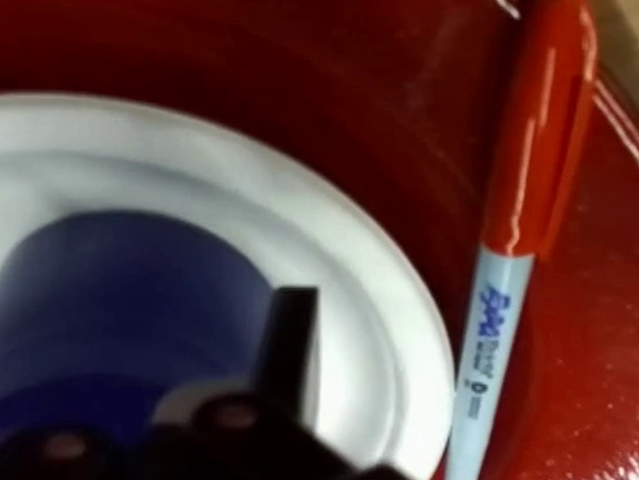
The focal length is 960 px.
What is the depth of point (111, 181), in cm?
18.3
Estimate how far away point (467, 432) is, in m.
0.21
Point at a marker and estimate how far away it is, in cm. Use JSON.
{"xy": [547, 108], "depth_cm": 15.3}
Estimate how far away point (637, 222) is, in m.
0.17
